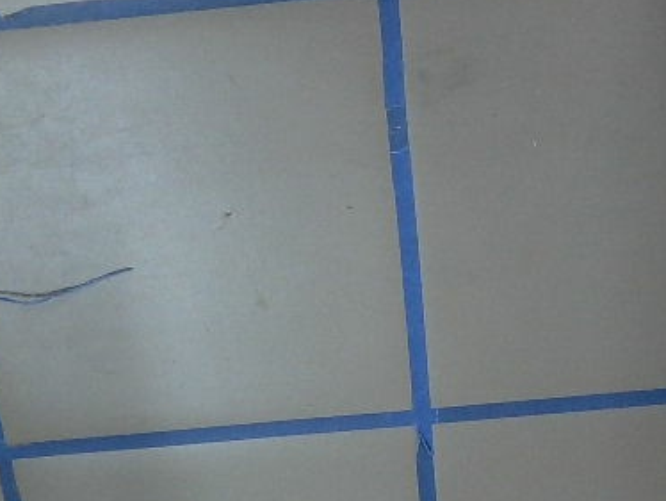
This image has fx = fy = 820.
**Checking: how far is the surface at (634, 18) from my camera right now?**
40 cm

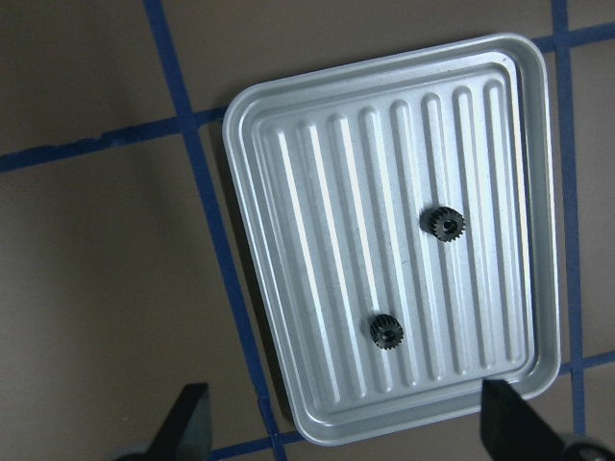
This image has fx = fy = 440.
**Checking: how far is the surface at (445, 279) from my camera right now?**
31 cm

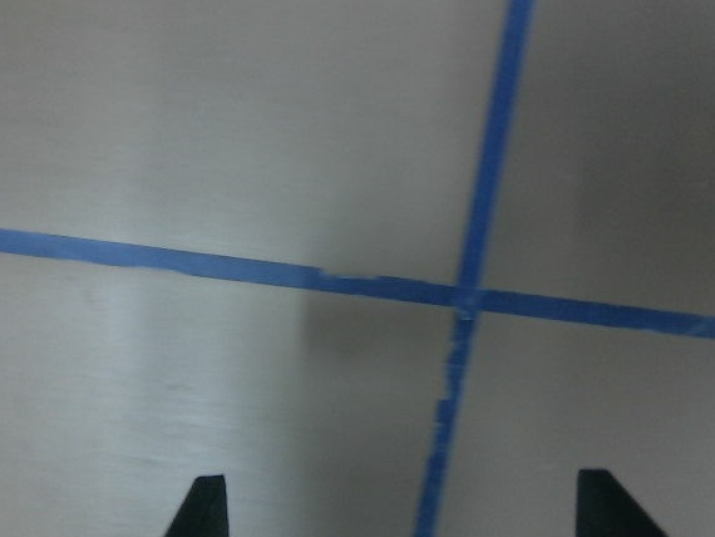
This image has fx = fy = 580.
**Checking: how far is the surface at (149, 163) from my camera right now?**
24 cm

